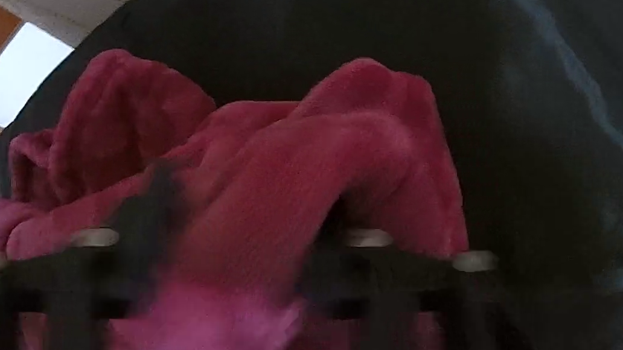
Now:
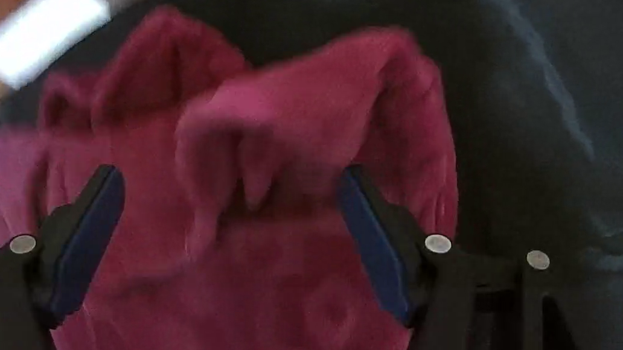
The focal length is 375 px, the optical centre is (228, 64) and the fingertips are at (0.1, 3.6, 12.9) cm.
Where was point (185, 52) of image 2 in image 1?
[134, 95]
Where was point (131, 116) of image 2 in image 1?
[88, 176]
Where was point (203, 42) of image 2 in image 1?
[153, 81]
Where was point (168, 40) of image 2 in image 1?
[113, 85]
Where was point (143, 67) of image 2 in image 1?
[91, 119]
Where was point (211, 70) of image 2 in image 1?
[166, 112]
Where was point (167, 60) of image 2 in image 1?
[115, 107]
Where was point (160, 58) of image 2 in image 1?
[107, 106]
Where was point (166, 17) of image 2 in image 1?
[110, 59]
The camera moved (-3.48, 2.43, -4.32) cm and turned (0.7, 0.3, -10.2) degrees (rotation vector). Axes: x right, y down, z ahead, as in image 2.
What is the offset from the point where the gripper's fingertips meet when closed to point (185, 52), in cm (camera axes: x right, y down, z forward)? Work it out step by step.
Same point in image 1: (134, 95)
Lens distortion: small
Without the rotation = (134, 95) rotated by (-0.7, -0.3, 10.2) degrees = (127, 82)
Shift in x = 127 - 185 = -58 px
Pixels from centre = 127 - 228 = -101 px
Depth = (focal length * move right - pixels from centre * move ahead) / shift = (375 * (-3.48) - (-101) * (-4.32)) / (-58) = (-1305 - 436.32) / (-58) = -1741.32 / (-58) = 30.0 cm
Right of the camera = (x - centre x) * depth / focal length = (185 - 228) * 30.0 / 375 = -3.4 cm
Down from the camera = (y - centre y) * depth / focal length = (52 - 64) * 30.0 / 375 = -1.0 cm
Offset = (right, down, depth) - fingertips = (-3.4, -1.0, 30.0) - (0.1, 3.6, 12.9) = (-3.5, -4.6, 17.1) cm
Would the fingertips close on that exact spot? no
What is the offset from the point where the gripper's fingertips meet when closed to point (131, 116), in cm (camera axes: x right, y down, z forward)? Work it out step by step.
Same point in image 1: (88, 176)
Lens distortion: too large to triangulate
Depth by eye ≈ 29.6 cm
Right of the camera ≈ -7.9 cm
Down from the camera ≈ 4.2 cm
Offset = (right, down, depth) - fingertips = (-7.9, 4.2, 29.6) - (0.1, 3.6, 12.9) = (-8.0, 0.6, 16.7) cm
Would the fingertips close on that exact spot? no
